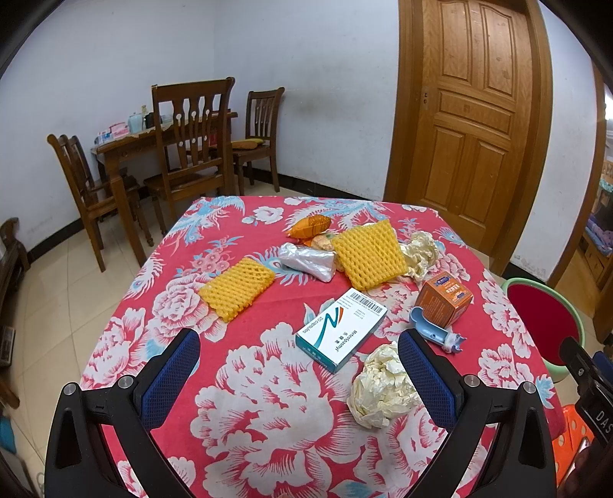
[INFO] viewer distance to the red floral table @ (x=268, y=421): 0.160 m.
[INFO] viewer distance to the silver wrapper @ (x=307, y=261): 0.293 m.
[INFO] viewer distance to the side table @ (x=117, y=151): 0.773 m.
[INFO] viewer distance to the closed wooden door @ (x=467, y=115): 1.012 m.
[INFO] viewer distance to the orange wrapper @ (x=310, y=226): 0.328 m.
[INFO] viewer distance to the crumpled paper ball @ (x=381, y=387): 0.148 m.
